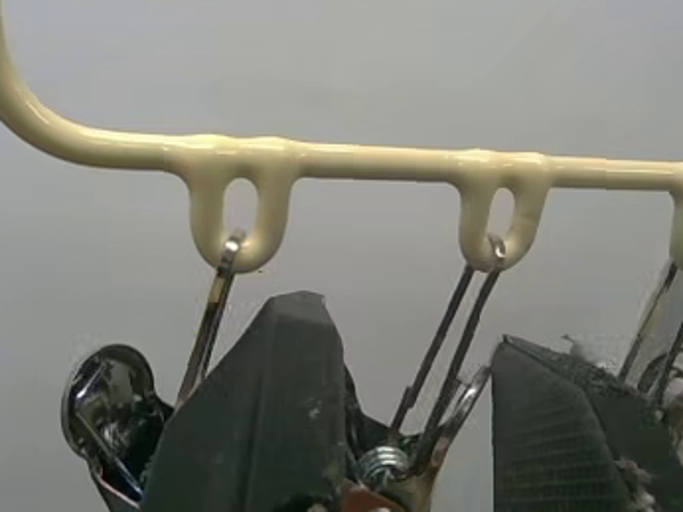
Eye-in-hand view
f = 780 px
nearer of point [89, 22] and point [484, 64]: point [89, 22]
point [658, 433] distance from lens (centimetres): 7
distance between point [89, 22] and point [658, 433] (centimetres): 60
